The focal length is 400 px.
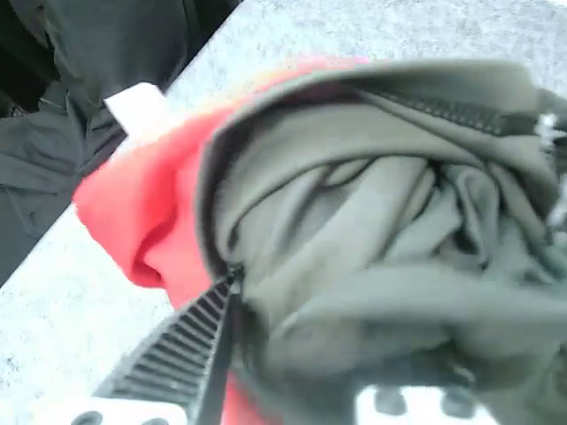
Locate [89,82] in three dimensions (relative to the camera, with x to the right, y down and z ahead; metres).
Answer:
(-0.188, -0.128, 0.393)

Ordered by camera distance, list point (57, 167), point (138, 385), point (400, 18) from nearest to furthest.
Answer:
point (138, 385) → point (400, 18) → point (57, 167)

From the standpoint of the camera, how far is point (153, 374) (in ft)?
0.309

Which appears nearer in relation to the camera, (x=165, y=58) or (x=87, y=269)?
(x=87, y=269)

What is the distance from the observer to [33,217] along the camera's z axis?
2.093 feet

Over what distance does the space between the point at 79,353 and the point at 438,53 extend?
1.270ft

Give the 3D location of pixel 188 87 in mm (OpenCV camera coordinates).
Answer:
(-89, -120, 380)

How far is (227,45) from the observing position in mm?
387

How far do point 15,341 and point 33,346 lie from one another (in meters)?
0.018

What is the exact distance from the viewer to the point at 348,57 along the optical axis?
360 mm

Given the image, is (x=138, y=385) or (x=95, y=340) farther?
(x=95, y=340)

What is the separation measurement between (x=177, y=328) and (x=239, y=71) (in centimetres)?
31.1

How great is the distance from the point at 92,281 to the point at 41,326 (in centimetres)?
5.5

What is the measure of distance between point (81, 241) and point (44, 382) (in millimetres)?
115

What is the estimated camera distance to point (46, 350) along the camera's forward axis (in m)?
0.324

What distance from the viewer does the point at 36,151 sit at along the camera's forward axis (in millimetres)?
666

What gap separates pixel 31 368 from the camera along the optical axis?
12.63 inches

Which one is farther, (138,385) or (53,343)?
(53,343)

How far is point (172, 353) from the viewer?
0.102m

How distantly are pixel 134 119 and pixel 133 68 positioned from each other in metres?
0.050

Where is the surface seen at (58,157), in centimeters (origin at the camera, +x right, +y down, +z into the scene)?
(-36.4, -9.2, 65.6)

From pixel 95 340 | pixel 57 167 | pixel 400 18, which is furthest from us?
pixel 57 167

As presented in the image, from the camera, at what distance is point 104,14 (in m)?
0.356
